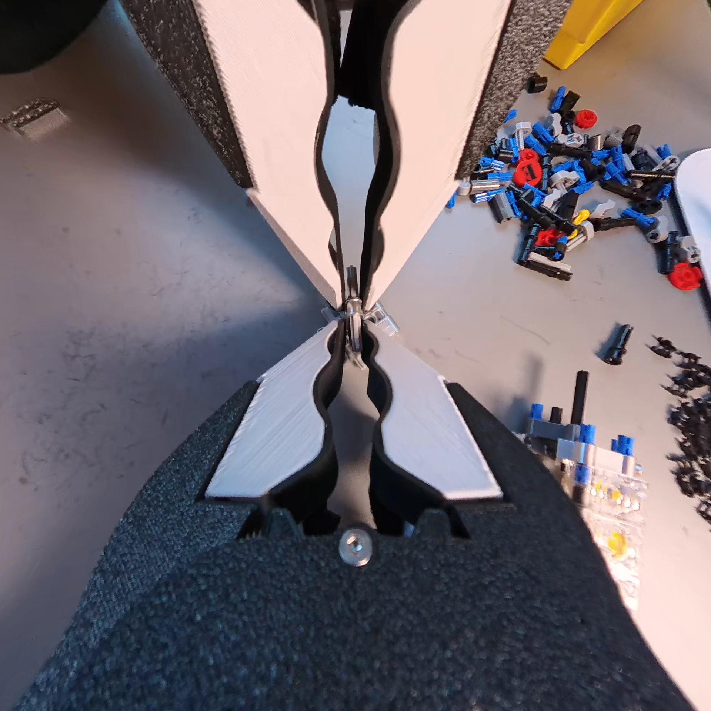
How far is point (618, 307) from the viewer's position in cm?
16.8

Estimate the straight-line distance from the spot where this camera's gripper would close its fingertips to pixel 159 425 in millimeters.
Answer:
113

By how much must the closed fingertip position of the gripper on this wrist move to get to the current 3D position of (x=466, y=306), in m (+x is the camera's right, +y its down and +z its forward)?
(0.062, -0.013, 0.015)

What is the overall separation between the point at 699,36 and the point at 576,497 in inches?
13.05

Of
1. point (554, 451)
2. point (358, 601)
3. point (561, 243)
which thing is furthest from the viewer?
point (561, 243)

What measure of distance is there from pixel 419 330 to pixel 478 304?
0.04 m

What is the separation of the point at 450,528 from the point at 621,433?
0.15 meters

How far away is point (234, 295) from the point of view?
0.17m

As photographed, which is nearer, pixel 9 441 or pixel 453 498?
pixel 453 498

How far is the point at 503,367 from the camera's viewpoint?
16.1cm

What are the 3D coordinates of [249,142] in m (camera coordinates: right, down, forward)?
(-0.027, -0.055, 0.077)

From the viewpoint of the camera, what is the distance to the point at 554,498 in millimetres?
63

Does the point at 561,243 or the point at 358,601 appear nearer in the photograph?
the point at 358,601

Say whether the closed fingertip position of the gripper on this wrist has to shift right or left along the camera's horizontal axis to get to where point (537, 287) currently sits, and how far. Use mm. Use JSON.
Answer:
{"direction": "right", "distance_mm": 104}

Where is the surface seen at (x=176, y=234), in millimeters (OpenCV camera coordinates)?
(-106, -72, 176)

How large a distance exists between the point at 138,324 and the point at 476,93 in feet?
0.59

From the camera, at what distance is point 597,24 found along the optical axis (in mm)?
163

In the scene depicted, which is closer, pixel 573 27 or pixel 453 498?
pixel 453 498

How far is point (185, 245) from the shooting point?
0.17 m

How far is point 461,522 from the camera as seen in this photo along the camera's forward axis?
5.9 centimetres

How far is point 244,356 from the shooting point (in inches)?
6.35

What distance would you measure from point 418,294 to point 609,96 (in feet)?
0.63

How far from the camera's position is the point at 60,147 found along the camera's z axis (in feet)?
0.61

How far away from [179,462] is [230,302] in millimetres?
115

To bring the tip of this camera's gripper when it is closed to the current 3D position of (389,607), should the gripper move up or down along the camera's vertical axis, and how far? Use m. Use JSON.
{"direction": "down", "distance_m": 0.052}

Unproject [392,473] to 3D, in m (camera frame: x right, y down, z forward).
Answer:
(0.009, 0.027, 0.069)

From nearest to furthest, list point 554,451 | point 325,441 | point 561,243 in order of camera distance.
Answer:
point 325,441 < point 554,451 < point 561,243
